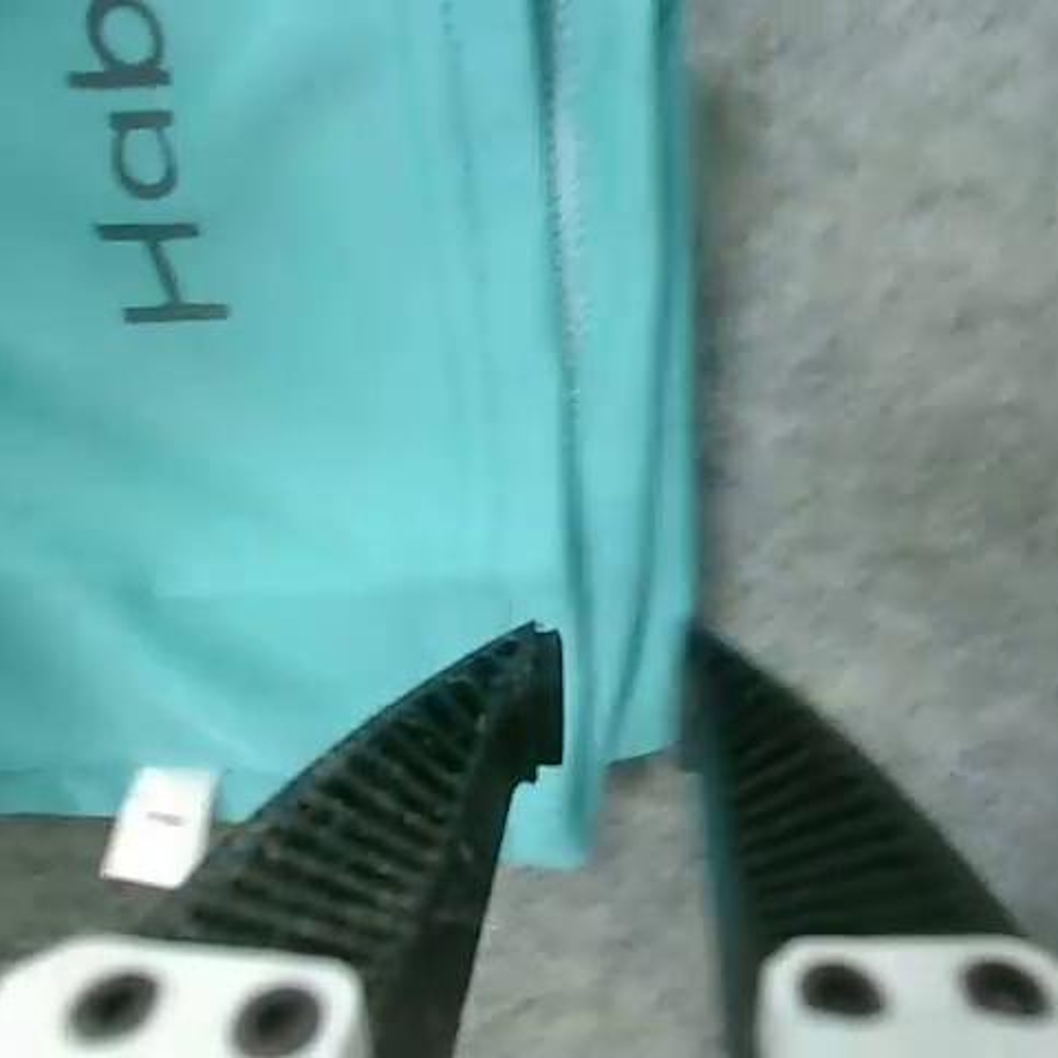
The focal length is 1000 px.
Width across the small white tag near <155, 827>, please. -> 18 mm
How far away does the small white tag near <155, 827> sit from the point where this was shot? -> 192 mm
